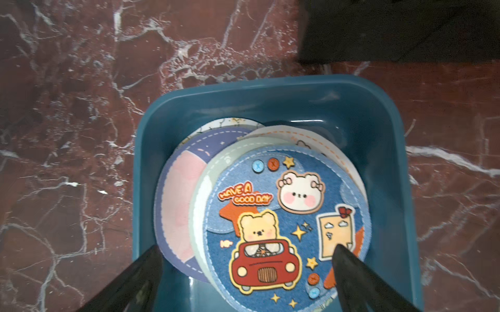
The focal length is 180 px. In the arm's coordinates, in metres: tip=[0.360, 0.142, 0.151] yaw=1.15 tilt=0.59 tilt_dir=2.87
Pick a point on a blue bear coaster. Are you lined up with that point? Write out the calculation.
Blue bear coaster: at (287, 207)
Spot straight below the gripper: (255, 213)
Error right in the image ~ 0.036 m
Error up in the image ~ 0.006 m
Image right, in the arm's axes = (cos(yaw), sin(yaw)) = (cos(1.15), sin(1.15)) = (0.408, 0.913)
Image up, in the arm's axes = (-sin(yaw), cos(yaw)) = (-0.913, 0.408)
Move = error right * image right + error up * image up = 0.036 * (0.408, 0.913) + 0.006 * (-0.913, 0.408) = (0.009, 0.035) m
Target = tip + move = (0.360, 0.142) + (0.009, 0.035) = (0.369, 0.177) m
Distance to move = sqrt(0.009**2 + 0.035**2) = 0.036 m
Lined up (within 0.02 m)? 0.036 >= 0.02, so no
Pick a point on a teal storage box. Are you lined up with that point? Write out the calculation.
Teal storage box: at (337, 105)
Spot straight below the gripper: (255, 213)
Error right in the image ~ 0.088 m
Error up in the image ~ 0.109 m
Image right, in the arm's axes = (cos(yaw), sin(yaw)) = (cos(1.15), sin(1.15)) = (0.408, 0.913)
Image up, in the arm's axes = (-sin(yaw), cos(yaw)) = (-0.913, 0.408)
Move = error right * image right + error up * image up = 0.088 * (0.408, 0.913) + 0.109 * (-0.913, 0.408) = (-0.064, 0.125) m
Target = tip + move = (0.360, 0.142) + (-0.064, 0.125) = (0.296, 0.267) m
Distance to move = sqrt((-0.064)**2 + 0.125**2) = 0.140 m
Lined up (within 0.02 m)? 0.140 >= 0.02, so no
